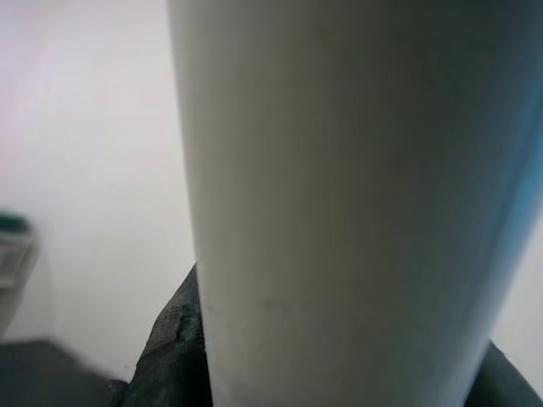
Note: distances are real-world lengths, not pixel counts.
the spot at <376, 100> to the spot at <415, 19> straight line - 17 millimeters
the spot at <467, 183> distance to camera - 82 millimeters
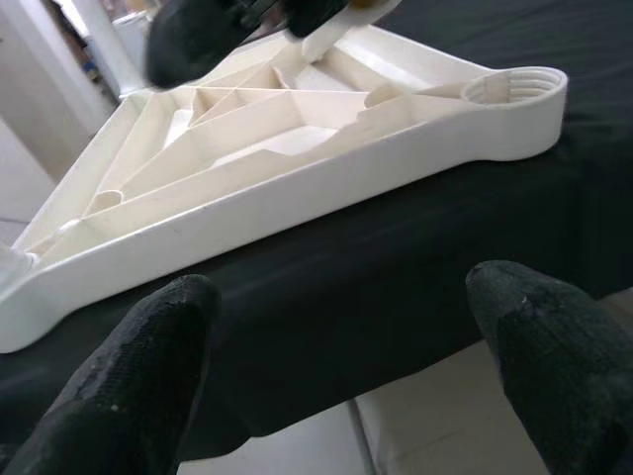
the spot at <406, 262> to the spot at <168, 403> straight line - 184 millimeters
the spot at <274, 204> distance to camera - 243 millimeters
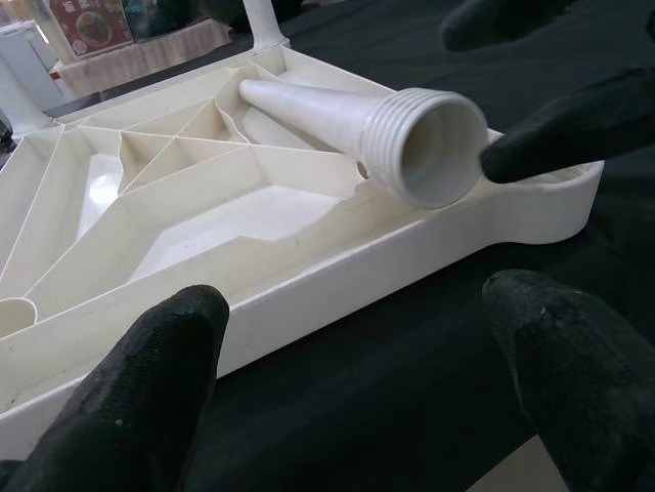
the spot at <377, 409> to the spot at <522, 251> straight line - 103 millimeters
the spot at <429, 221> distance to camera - 177 millimeters
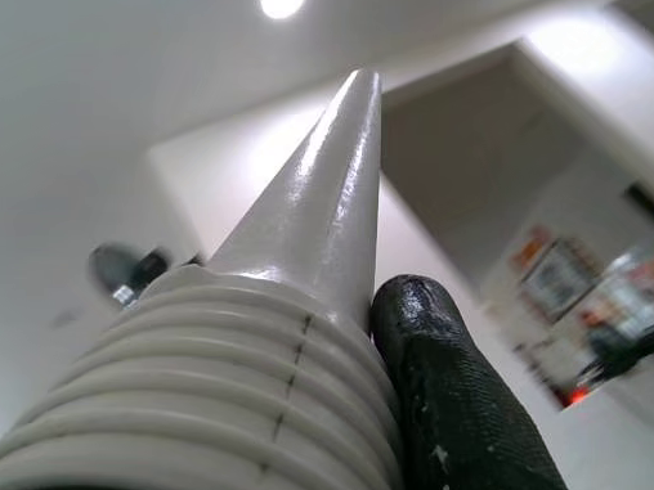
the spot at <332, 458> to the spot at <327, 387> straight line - 8 millimeters
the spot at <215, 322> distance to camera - 65 millimeters
